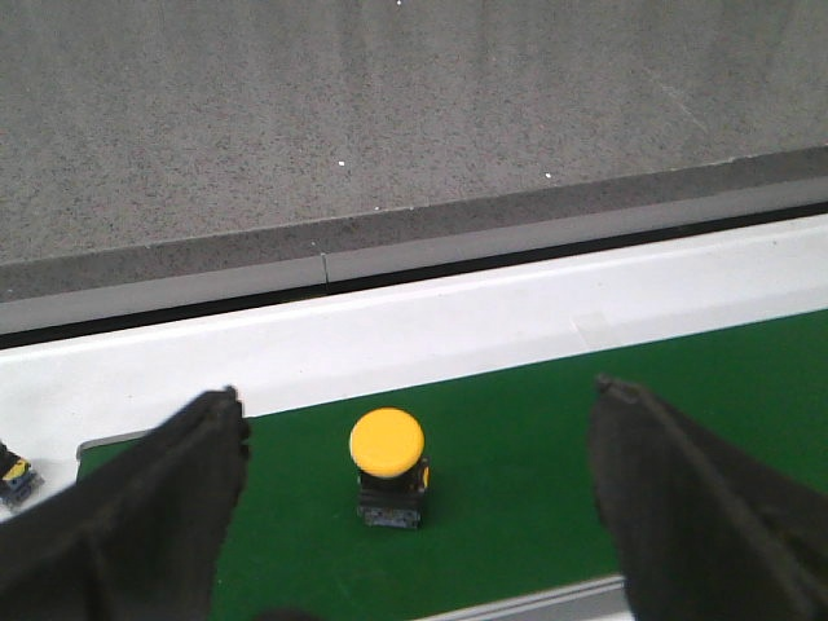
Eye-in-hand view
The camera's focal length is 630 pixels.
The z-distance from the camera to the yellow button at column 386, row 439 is 34cm.
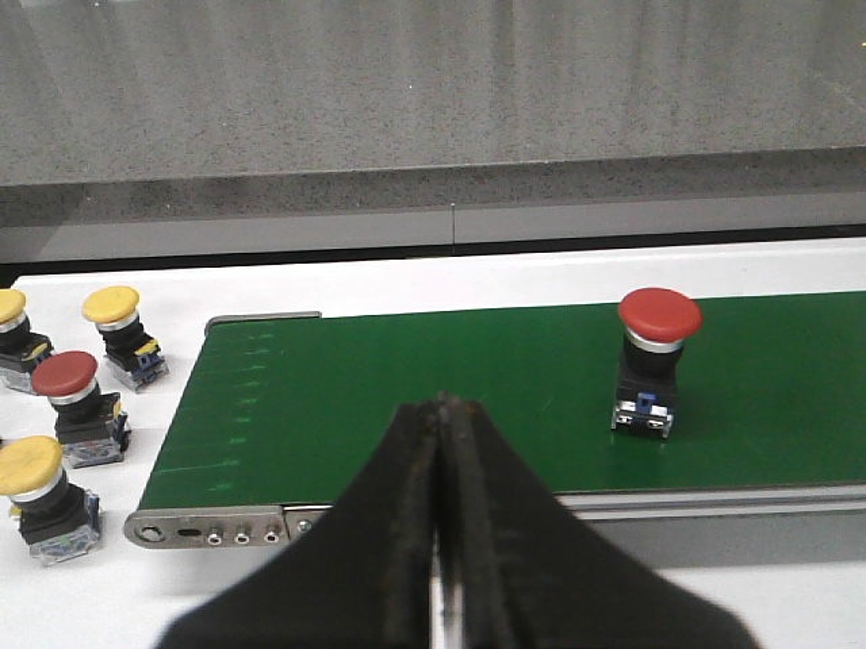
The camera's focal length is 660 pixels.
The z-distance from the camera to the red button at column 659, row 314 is 34cm.
